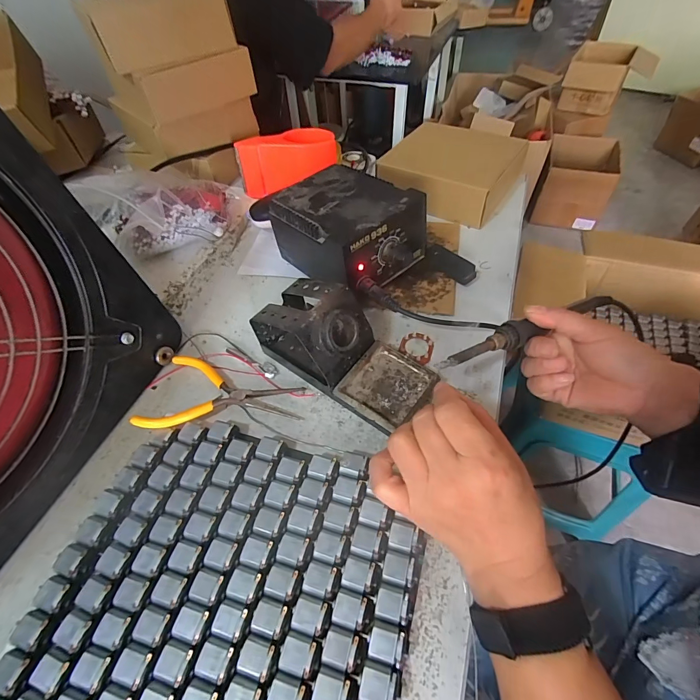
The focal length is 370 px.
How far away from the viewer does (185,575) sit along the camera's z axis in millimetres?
244

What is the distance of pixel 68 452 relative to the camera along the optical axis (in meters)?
0.295

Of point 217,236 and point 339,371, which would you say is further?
point 217,236

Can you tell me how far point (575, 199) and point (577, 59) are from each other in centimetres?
60.3

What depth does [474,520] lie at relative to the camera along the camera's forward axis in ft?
0.693

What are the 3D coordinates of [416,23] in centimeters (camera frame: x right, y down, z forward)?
(21.2, -104.6, 116.8)

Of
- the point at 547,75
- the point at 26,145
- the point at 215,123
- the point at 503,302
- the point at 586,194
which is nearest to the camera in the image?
the point at 26,145

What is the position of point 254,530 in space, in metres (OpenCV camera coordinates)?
(-0.068, 0.129, 0.260)

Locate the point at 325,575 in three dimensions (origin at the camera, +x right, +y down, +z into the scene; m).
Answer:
(-0.016, 0.147, 0.239)

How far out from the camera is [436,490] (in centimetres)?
21.5

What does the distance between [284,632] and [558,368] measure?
26.5 centimetres

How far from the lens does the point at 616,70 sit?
4.893ft

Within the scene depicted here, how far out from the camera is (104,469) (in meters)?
0.307

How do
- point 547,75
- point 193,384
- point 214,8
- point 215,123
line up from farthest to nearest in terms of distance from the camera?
point 547,75 → point 215,123 → point 214,8 → point 193,384

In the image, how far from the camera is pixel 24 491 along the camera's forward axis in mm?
269

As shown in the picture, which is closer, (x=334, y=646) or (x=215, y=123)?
(x=334, y=646)

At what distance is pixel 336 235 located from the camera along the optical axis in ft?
1.127

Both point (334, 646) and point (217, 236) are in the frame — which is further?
point (217, 236)

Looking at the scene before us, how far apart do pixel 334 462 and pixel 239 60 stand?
0.538 m

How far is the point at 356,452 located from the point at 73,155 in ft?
2.213

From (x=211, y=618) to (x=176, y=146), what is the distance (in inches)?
21.84

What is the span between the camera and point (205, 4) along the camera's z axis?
457 millimetres

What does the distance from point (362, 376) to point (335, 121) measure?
2.098m
